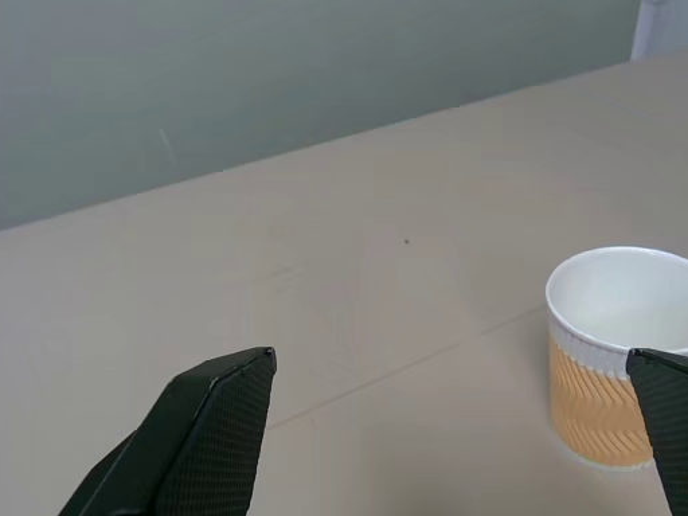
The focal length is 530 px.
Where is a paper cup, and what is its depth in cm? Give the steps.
Pixel: (617, 298)
Edge pixels: (557, 433), (673, 255)
Size in pixels = √((673 − 557)² + (433 − 255)²) = 212 px
Physical size ≈ 10.2 cm
Distance from the camera = focal length × physical size / size in pixels = 530 × 10.2 / 212 = 25.5 cm
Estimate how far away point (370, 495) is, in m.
0.264
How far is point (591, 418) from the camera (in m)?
0.237
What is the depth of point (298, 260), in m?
0.451
